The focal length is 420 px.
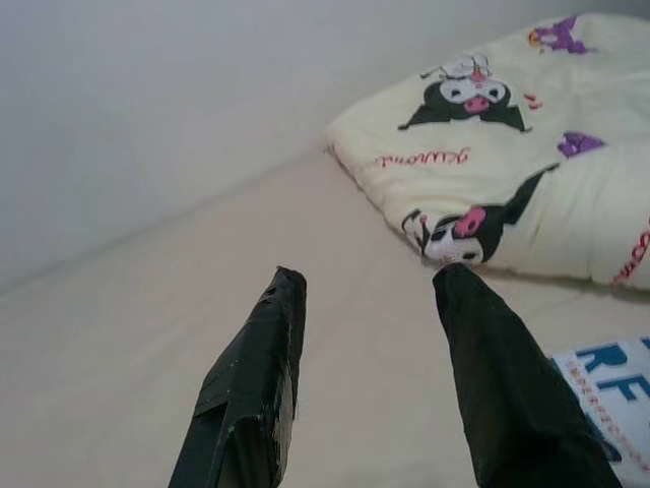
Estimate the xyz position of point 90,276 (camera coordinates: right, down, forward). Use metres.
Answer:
(-0.466, 0.061, 0.813)

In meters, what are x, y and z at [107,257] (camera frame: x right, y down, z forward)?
(-0.450, 0.026, 0.843)

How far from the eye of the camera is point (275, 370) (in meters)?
0.07

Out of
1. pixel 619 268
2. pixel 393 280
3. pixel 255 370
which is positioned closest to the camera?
pixel 255 370

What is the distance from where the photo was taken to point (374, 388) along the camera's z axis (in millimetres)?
459

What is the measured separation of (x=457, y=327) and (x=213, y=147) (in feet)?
2.73

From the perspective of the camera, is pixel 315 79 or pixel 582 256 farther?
pixel 315 79

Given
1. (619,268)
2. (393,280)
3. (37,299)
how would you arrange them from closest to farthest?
(619,268), (393,280), (37,299)

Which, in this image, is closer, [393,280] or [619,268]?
[619,268]

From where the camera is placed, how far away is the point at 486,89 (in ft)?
2.46

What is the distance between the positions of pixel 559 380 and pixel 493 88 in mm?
791

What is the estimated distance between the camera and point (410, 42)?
2.839 feet

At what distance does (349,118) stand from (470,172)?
29.8 cm

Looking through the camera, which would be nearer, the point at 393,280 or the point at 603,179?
the point at 603,179

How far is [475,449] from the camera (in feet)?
0.26

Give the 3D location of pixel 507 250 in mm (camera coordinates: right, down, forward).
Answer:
(204, 6, 474)

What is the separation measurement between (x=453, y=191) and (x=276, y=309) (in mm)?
533

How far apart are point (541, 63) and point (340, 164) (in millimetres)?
419

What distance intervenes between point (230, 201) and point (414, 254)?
0.43m

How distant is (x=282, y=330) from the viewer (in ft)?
0.25

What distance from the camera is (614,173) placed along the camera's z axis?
423mm

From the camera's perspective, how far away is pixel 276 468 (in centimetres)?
6.9

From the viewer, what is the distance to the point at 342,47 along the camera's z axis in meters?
0.83
